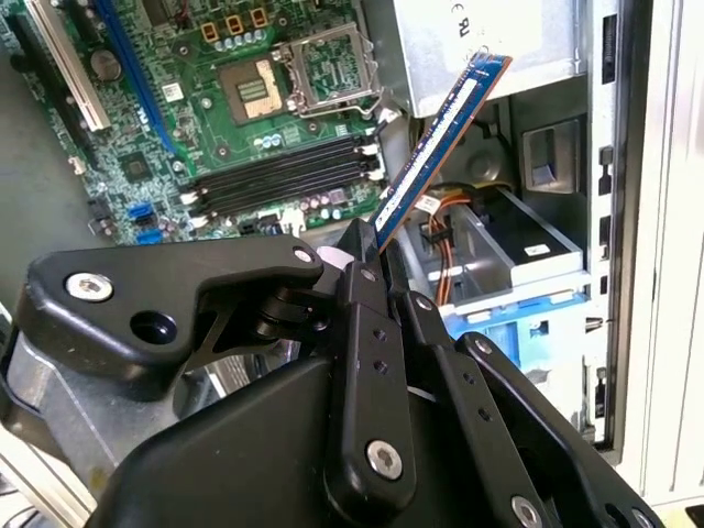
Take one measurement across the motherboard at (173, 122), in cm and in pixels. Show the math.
Real size ≈ 25.3 cm
Opposite edges: (48, 122), (375, 122)
Size in pixels = 375 - 48 = 327 px
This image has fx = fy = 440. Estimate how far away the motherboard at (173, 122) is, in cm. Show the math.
Depth = focal length × real size / size in pixels = 440 × 25.3 / 327 = 34.0 cm
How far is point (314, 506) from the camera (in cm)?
6.2
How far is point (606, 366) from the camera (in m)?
0.27
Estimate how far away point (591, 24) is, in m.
0.19
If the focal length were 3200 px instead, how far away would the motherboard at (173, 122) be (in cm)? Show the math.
Depth = focal length × real size / size in pixels = 3200 × 25.3 / 327 = 247.6 cm
